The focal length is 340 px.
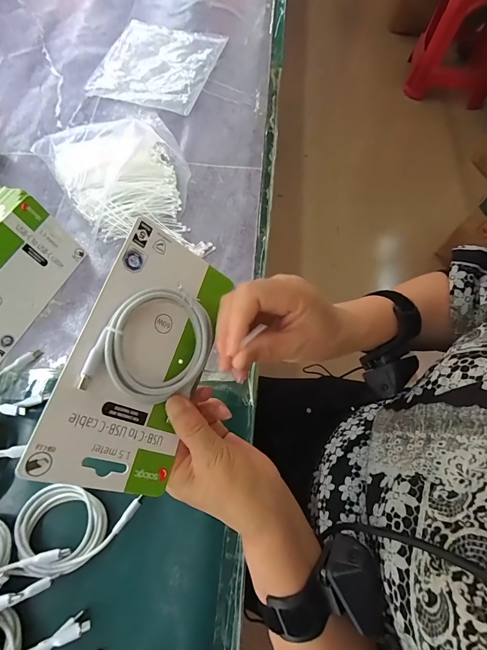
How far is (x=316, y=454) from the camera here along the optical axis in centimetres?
57.4

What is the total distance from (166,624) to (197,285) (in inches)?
12.81

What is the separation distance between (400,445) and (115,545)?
11.65 inches

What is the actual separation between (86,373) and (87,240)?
31.9cm

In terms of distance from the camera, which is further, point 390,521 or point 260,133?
point 260,133

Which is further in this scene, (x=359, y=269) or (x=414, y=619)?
(x=359, y=269)

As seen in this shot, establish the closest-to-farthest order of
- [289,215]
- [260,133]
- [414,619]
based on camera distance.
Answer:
1. [414,619]
2. [260,133]
3. [289,215]

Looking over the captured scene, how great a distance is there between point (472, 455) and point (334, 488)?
0.204m

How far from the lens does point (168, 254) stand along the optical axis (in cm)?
25.6

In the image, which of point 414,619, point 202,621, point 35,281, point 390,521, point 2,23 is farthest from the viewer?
point 2,23

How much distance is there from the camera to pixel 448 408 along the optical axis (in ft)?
0.807

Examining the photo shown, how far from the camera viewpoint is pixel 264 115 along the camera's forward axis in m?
0.562

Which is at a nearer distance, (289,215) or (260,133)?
(260,133)

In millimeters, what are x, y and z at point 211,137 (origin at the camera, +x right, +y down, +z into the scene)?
(-53, -309, 554)

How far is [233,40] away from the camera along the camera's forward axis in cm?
66.0

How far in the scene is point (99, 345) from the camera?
0.213 metres

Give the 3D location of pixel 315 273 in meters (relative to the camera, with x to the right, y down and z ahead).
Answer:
(0.585, -0.418, 2.750)

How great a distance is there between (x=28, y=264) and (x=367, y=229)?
2.434 metres

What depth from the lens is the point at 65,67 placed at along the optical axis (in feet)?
2.011

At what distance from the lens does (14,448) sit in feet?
1.144

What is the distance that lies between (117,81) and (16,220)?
366 millimetres

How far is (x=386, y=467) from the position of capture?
28.6 cm

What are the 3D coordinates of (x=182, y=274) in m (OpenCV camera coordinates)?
(-0.048, -0.040, 0.264)
